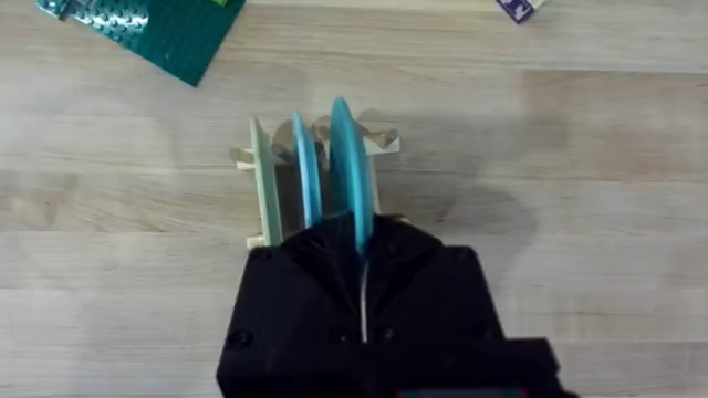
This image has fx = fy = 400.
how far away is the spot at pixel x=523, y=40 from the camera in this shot approximately 334 mm
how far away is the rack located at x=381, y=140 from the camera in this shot approximately 315 mm
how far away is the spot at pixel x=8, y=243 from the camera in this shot approximately 315 mm
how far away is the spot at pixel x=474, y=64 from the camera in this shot approximately 332 mm
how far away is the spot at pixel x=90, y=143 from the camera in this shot approximately 317 mm
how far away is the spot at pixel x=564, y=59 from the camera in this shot approximately 336 mm
